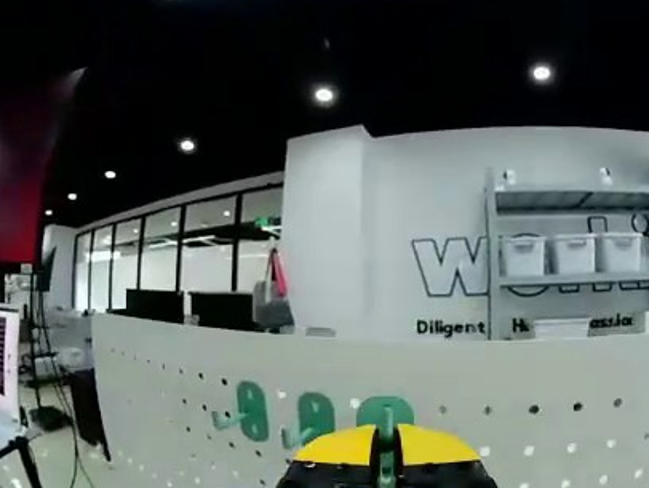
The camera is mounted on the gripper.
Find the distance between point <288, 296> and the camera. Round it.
2.7 metres
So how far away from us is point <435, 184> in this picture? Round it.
2.6 metres
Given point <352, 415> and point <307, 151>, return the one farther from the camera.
point <307, 151>
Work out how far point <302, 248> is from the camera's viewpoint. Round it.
2.7 metres
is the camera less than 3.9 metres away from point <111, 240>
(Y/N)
N
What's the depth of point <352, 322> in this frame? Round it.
2.5 metres
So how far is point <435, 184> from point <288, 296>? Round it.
1.5 metres
